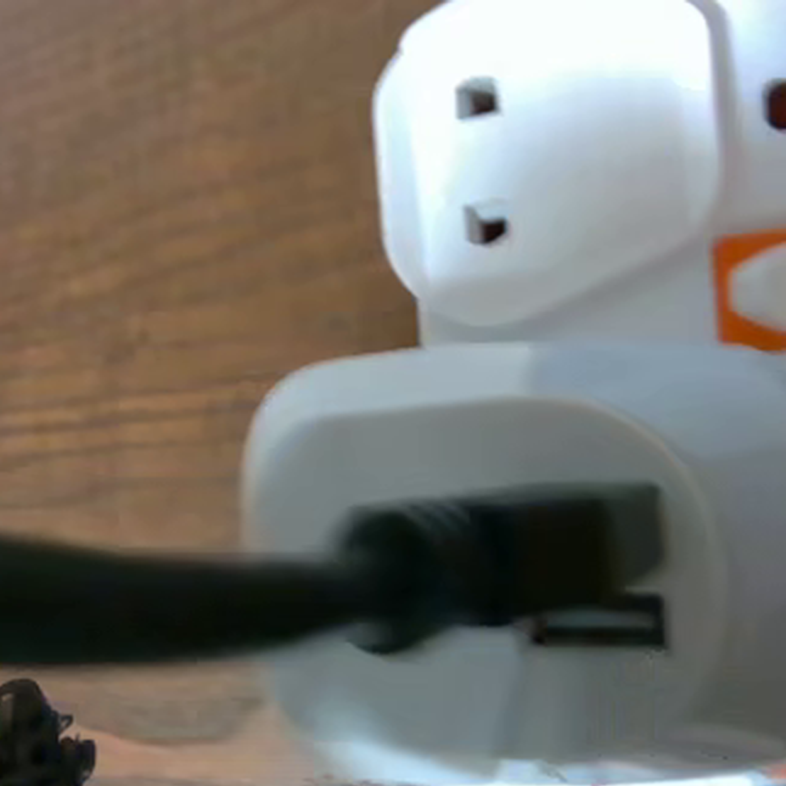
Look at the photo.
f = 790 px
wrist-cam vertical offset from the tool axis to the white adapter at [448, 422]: 38 millimetres up
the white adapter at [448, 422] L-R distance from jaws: 3 millimetres right
